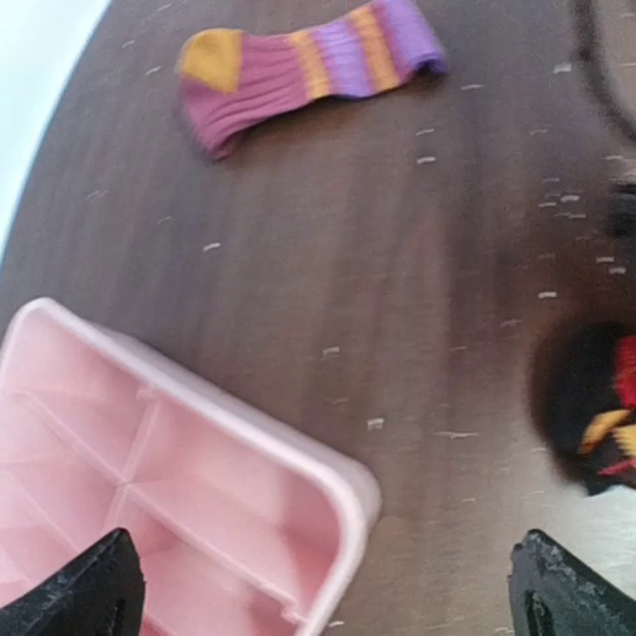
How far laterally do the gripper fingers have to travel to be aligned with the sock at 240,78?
Left: 6.1 cm
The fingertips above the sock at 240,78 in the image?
No
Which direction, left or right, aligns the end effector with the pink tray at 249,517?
Left
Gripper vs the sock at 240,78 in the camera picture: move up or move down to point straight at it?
Up
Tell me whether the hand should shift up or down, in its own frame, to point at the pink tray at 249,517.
Down
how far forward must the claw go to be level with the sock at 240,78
About 26.0 cm
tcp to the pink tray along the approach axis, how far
About 10.5 cm
